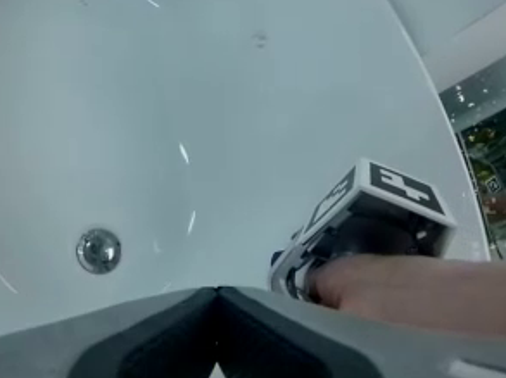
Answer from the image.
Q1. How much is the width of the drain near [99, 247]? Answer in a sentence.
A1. A grasp on the drain near [99, 247] requires a jaw opening of about 3 in.

